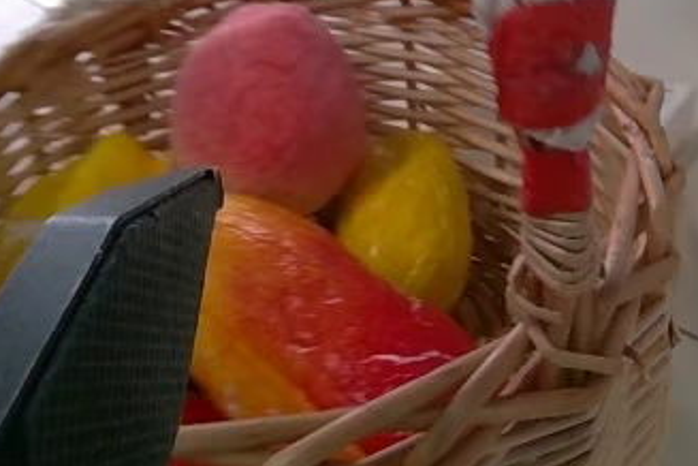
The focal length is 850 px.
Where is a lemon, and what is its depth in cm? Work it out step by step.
Location: (402, 212)
Opposite edges: (357, 175), (470, 245)
Size in pixels = √((470 − 357)² + (245 − 175)²) = 133 px
Real size ≈ 4.0 cm
Depth = focal length × real size / size in pixels = 850 × 4.0 / 133 = 25.6 cm
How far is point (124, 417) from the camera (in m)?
0.07
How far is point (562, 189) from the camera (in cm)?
12.5
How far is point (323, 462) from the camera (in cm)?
12.7
